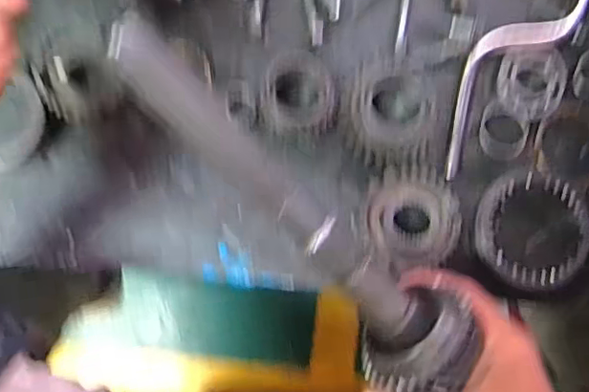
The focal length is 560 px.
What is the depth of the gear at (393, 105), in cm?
38.7
